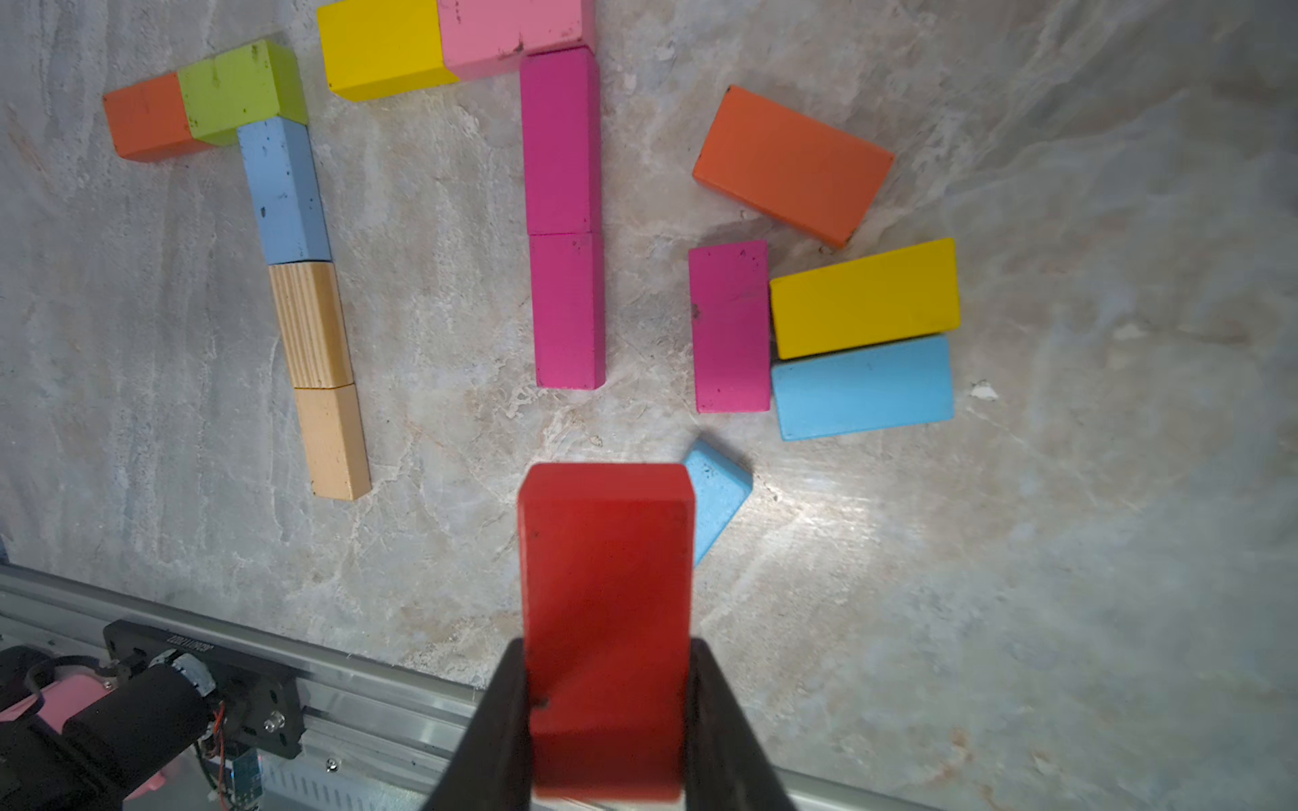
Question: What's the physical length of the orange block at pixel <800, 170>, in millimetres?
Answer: about 61 mm

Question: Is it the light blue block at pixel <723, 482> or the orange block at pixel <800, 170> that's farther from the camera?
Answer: the light blue block

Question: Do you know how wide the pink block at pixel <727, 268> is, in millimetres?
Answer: about 29 mm

